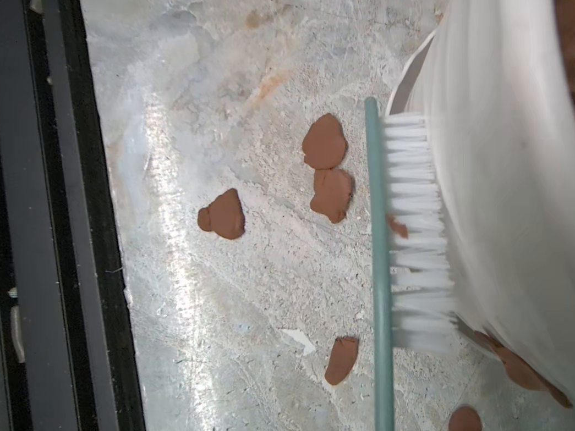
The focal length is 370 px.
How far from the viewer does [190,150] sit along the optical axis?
225 mm

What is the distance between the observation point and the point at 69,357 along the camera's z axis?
0.763 feet

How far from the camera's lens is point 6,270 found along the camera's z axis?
0.236 metres

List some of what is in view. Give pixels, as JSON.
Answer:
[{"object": "teal white-bristled brush", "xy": [379, 254]}]

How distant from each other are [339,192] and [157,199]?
10.1 cm

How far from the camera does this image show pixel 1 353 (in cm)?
23.6

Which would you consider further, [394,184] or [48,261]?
[48,261]

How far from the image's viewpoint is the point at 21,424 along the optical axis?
0.237 meters

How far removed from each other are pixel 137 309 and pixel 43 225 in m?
0.063

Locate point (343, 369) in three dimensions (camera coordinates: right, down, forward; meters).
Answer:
(0.034, 0.082, 0.220)

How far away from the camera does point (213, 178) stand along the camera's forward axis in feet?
0.736

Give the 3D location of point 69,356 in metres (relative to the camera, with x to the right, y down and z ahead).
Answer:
(-0.109, 0.067, 0.233)

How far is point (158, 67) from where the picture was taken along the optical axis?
0.735ft

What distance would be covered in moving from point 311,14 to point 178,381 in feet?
0.687

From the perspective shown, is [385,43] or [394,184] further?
[385,43]

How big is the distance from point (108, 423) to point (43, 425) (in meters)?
0.030

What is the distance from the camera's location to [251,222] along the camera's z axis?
223mm
